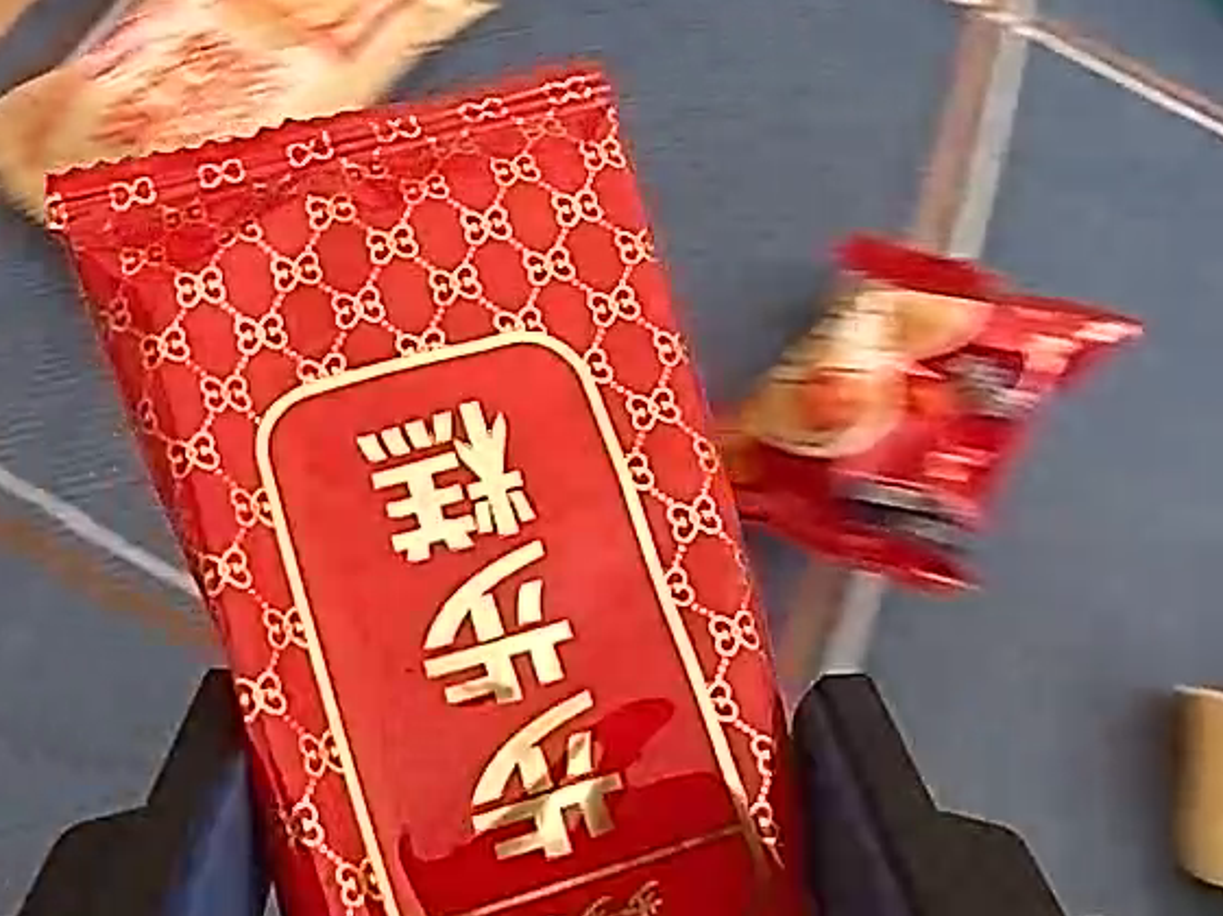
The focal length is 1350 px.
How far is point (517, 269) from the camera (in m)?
0.126
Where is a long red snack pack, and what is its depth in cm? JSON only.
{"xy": [393, 347], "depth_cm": 12.1}
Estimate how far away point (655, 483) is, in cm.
11.9
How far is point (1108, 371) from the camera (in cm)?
28.5
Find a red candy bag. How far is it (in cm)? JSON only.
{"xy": [877, 446], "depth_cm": 21.9}
